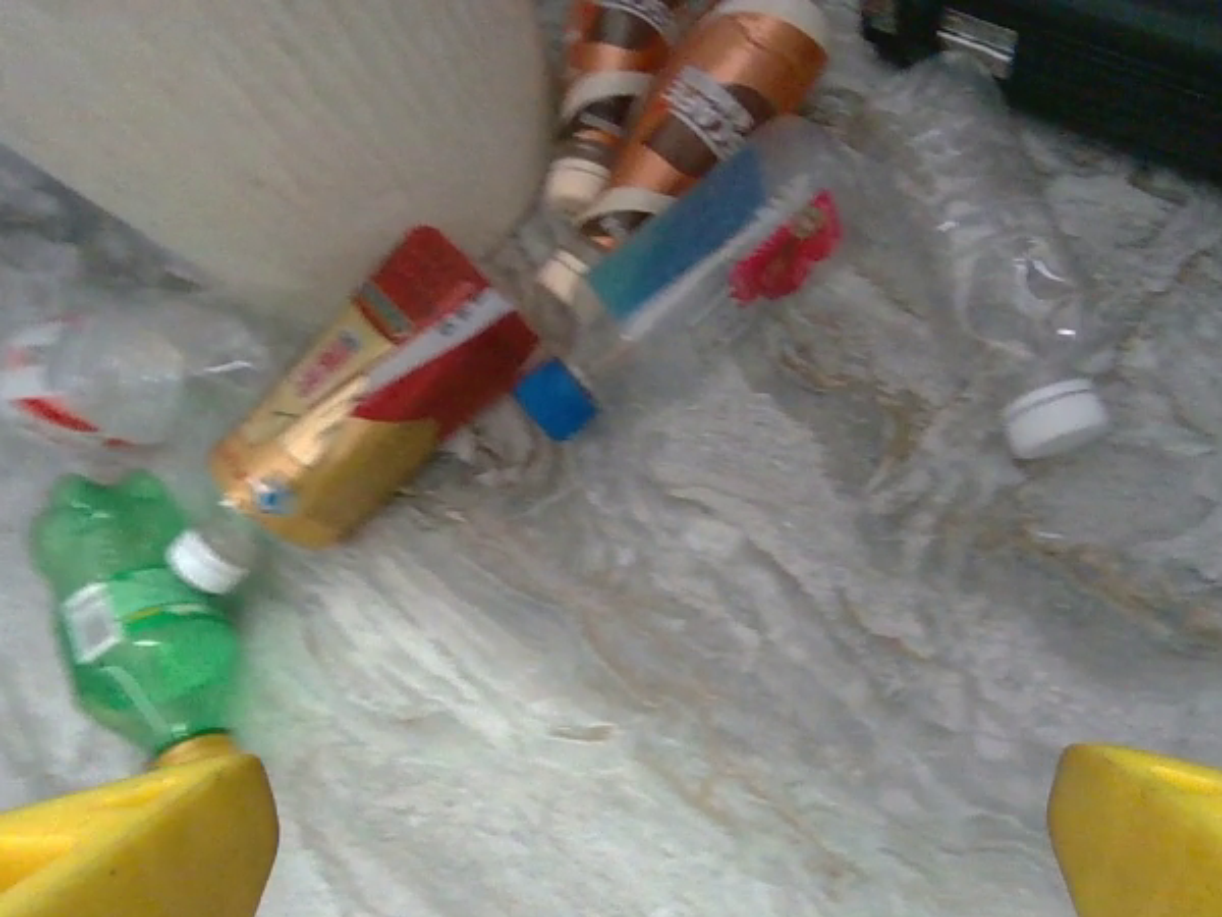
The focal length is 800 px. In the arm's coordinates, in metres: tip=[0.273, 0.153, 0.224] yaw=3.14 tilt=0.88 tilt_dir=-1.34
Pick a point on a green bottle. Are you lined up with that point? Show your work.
Green bottle: at (123, 614)
Where the gripper would land, going straight down: (827, 815)
Gap right in the picture ≈ -0.269 m
Gap up in the picture ≈ 0.081 m
Picture right, in the arm's axes = (cos(yaw), sin(yaw)) = (cos(3.14), sin(3.14)) = (-1.000, 0.002)
Picture up, in the arm's axes = (-sin(yaw), cos(yaw)) = (-0.002, -1.000)
Move = gap right · picture right + gap up · picture up = -0.269 · (-1.000, 0.002) + 0.081 · (-0.002, -1.000) = (0.269, -0.082) m
Goal = tip + move = (0.273, 0.153) + (0.269, -0.082) = (0.542, 0.071) m
Distance to move = √(0.269² + (-0.082)²) = 0.281 m
Lined up (within 0.02 m)? 0.281 ≥ 0.02, so no
